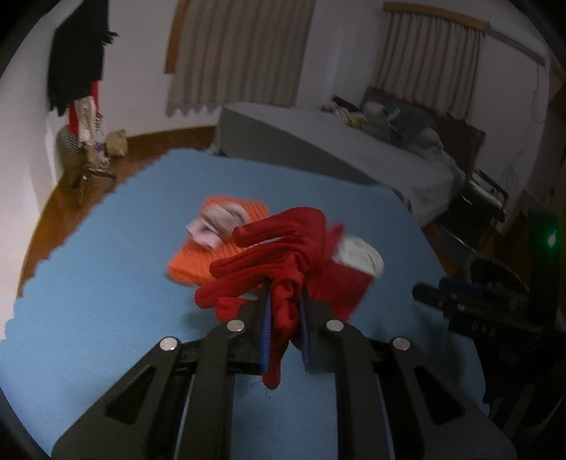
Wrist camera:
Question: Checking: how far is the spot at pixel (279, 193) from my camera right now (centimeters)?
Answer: 37.9cm

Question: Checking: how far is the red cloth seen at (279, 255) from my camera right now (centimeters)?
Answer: 12.3cm

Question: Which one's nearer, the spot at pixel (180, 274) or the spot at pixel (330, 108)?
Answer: the spot at pixel (180, 274)

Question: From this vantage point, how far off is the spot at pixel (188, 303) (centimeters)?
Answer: 18.4cm

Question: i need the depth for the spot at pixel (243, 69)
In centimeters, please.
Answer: 188.3cm

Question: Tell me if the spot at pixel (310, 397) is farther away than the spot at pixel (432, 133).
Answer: no

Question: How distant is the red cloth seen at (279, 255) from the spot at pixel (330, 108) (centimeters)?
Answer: 335.5cm

